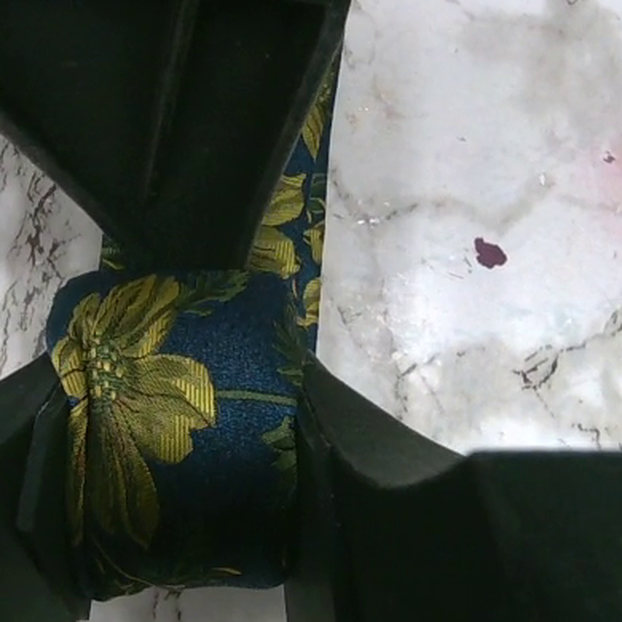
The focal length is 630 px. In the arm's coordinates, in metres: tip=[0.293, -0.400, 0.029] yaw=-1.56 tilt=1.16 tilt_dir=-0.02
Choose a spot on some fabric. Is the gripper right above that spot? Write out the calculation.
Fabric: pixel (179, 364)
Spot straight below the gripper: (194, 339)
Offset right in the picture ~ -0.004 m
Offset up in the picture ~ -0.011 m
Picture right, in the arm's axes = (cos(yaw), sin(yaw)) = (cos(-1.56), sin(-1.56)) = (0.011, -1.000)
Picture up, in the arm's axes = (-sin(yaw), cos(yaw)) = (1.000, 0.011)
Move = offset right * picture right + offset up * picture up = -0.004 * (0.011, -1.000) + (-0.011) * (1.000, 0.011) = (-0.011, 0.004) m
Goal = tip + move = (0.293, -0.400) + (-0.011, 0.004) = (0.282, -0.396) m
Distance to move = sqrt((-0.011)**2 + 0.004**2) = 0.012 m
Lined up (within 0.02 m)? 0.012 < 0.02, so yes
